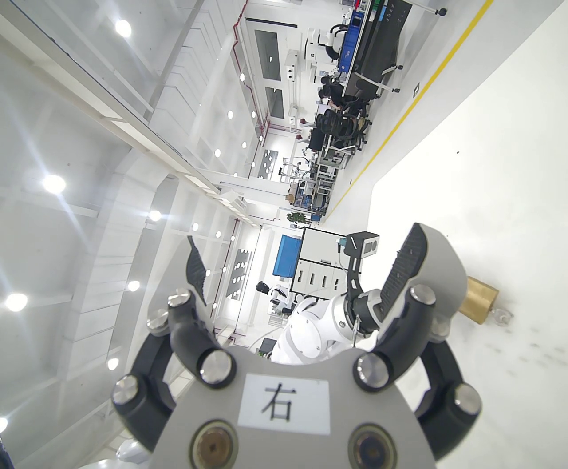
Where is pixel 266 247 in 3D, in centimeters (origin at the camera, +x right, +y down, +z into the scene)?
(-62.0, 70.6, 673.0)

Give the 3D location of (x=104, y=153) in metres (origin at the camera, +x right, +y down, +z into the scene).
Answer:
(-2.879, -1.120, 3.129)

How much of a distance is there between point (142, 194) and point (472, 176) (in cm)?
452.3

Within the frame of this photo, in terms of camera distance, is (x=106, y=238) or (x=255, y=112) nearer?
(x=106, y=238)

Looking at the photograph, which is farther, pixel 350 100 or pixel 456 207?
pixel 350 100

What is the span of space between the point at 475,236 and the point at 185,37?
562.3 cm

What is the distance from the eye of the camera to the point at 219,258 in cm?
667.0

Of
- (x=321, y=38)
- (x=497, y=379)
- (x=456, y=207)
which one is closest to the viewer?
(x=497, y=379)

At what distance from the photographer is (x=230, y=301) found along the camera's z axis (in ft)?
21.483

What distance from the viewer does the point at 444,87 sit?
1.694m

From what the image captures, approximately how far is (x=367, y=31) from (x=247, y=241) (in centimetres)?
567.2

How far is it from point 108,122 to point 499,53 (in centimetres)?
431.2

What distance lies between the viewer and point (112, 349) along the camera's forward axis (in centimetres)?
355.8

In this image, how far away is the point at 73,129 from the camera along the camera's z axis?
2652 millimetres

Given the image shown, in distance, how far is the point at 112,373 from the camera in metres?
3.574

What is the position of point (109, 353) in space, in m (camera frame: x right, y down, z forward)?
(-3.188, 2.307, 3.495)

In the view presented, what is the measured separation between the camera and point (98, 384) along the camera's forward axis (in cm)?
329.9

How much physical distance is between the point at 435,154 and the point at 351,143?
4.752m

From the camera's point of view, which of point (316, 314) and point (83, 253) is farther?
point (83, 253)

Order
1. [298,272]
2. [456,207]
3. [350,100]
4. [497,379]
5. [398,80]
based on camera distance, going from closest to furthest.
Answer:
[497,379]
[456,207]
[298,272]
[398,80]
[350,100]

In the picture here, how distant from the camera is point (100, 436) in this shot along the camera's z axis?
3264mm

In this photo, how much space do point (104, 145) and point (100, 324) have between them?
292.1cm

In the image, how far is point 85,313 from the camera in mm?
3018
